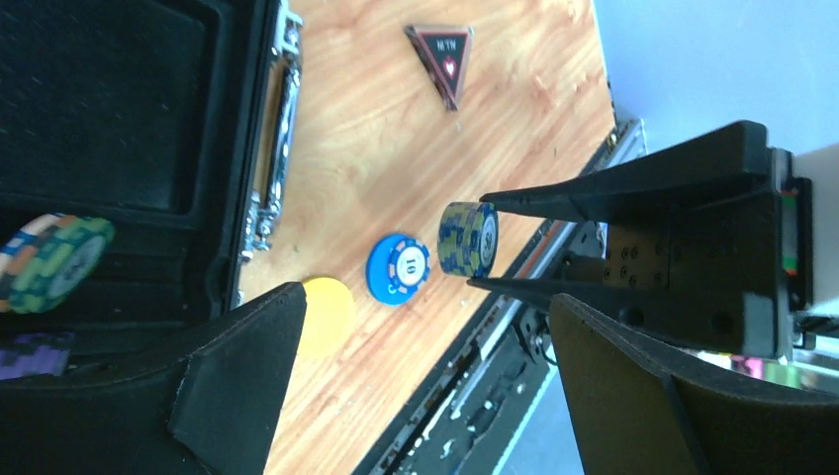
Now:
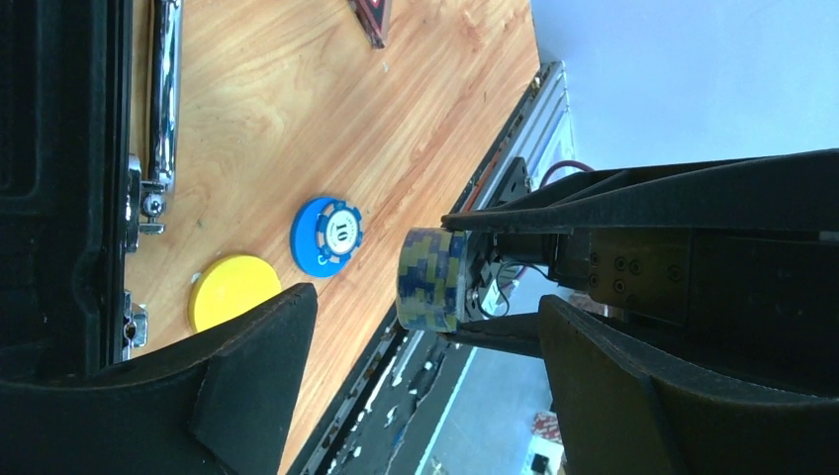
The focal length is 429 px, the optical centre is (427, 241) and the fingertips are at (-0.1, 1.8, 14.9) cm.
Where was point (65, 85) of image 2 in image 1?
[220, 141]
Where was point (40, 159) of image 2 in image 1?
[197, 191]
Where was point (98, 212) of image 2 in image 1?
[229, 229]
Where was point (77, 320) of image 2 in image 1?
[206, 307]
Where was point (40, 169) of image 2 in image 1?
[196, 197]
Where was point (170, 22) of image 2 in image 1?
[290, 95]
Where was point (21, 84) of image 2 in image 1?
[194, 140]
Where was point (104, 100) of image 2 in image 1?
[242, 150]
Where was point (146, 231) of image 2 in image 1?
[258, 247]
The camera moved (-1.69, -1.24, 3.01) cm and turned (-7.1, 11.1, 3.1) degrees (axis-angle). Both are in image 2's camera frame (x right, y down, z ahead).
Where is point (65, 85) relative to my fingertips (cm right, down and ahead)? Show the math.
Same point in image 1: (220, 141)
Lens distortion: small, but the shift is too small to rely on once the turn is undone
Depth by eye ≈ 13.2 cm
Right of the camera ≈ -11.3 cm
Down from the camera ≈ -4.9 cm
Offset = (right, down, depth) − fingertips = (-11.3, -4.9, 13.2) − (-0.1, 1.8, 14.9) = (-11.2, -6.7, -1.7) cm
Would the fingertips close on that exact spot? no
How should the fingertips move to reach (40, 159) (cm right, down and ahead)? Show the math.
Same point in image 1: (197, 191)
Lens distortion: small, but the shift is too small to rely on once the turn is undone
Depth by eye ≈ 13.1 cm
Right of the camera ≈ -12.0 cm
Down from the camera ≈ -2.5 cm
Offset = (right, down, depth) − fingertips = (-12.0, -2.5, 13.1) − (-0.1, 1.8, 14.9) = (-11.9, -4.3, -1.8) cm
Would the fingertips close on that exact spot? no
